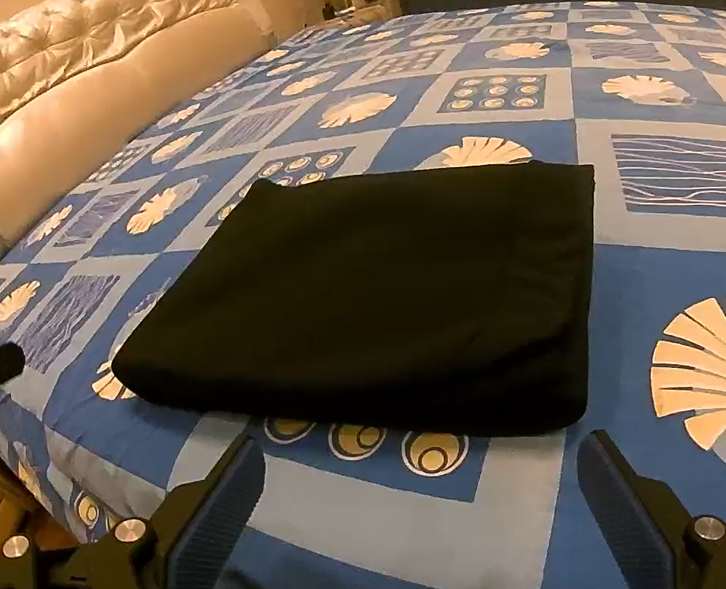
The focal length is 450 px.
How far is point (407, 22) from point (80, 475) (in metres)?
1.589

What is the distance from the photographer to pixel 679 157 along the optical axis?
344 millimetres

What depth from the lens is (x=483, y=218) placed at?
25.8 cm

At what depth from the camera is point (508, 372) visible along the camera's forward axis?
19.3 centimetres

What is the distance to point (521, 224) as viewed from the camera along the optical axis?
0.246 m

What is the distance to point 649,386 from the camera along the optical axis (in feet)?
0.664

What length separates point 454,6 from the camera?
2440 millimetres

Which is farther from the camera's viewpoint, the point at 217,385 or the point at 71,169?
the point at 71,169

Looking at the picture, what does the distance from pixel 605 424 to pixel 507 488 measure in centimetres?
6.1

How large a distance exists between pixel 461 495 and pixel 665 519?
0.470ft

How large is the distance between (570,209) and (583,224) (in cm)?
1.2

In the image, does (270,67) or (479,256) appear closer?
(479,256)

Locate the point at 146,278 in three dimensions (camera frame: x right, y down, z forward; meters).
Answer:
(-0.245, -0.020, 0.466)

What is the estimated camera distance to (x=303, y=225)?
0.316m

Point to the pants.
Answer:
(392, 290)

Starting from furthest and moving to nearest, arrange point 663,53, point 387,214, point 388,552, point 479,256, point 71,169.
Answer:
point 71,169 → point 663,53 → point 387,214 → point 479,256 → point 388,552

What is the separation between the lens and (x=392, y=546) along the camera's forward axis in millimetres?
186

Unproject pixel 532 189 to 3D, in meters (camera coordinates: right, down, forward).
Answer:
(0.101, -0.065, 0.253)
